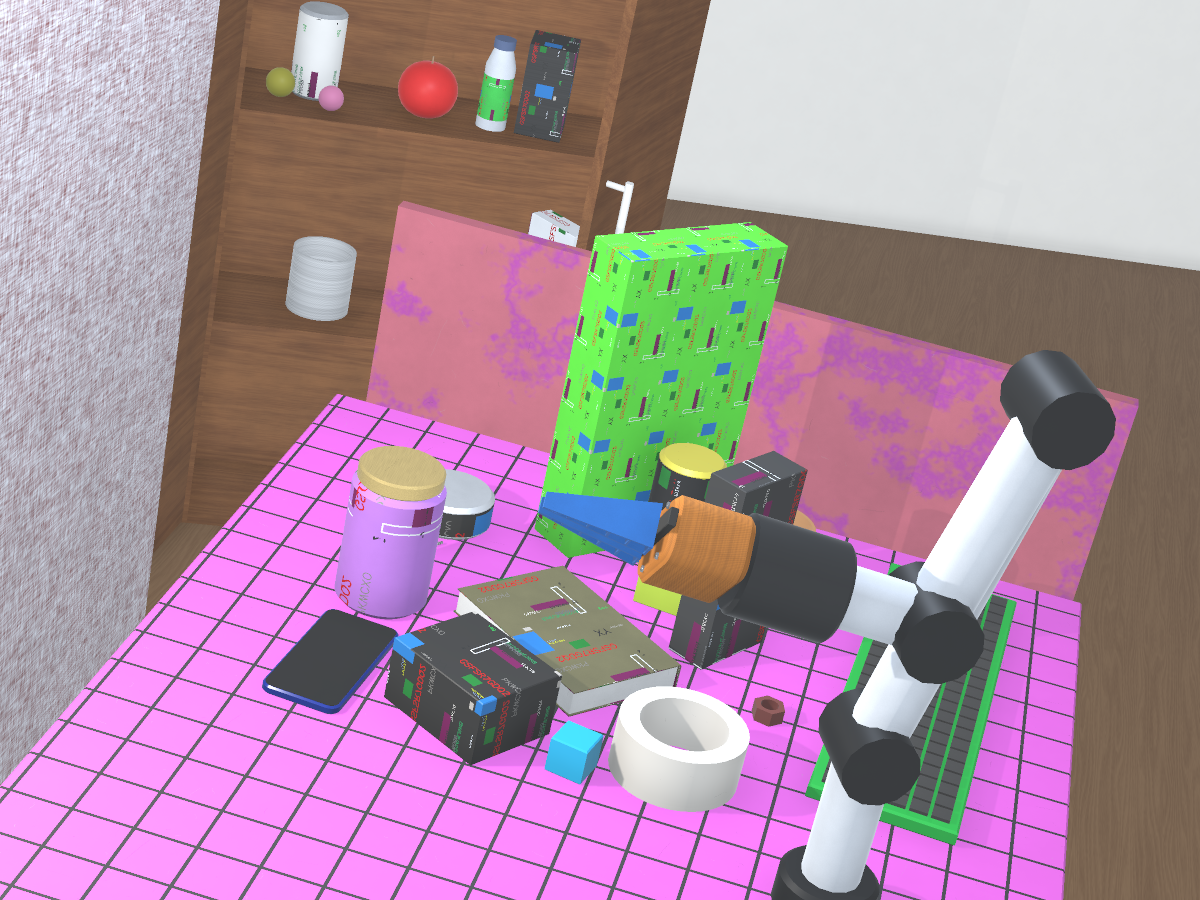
Prompt: how far the jar seen at (x=391, y=532) from the phone seen at (x=330, y=661)
I need it in meters.
Response: 0.13

Prompt: how far the box seen at (x=659, y=358) from the spot at pixel (x=997, y=152)
I need it in meters.
Response: 3.02

Prompt: how far the spot at pixel (x=519, y=743) from the block seen at (x=573, y=752)
I need it in meters.
Response: 0.06

Prompt: how far the spot at pixel (x=643, y=646) from the spot at pixel (x=357, y=549)
I need it in meters.
Response: 0.27

Prompt: how far the spot at pixel (x=936, y=441) from the spot at pixel (x=1190, y=267)
I need it in meters.
Response: 2.93

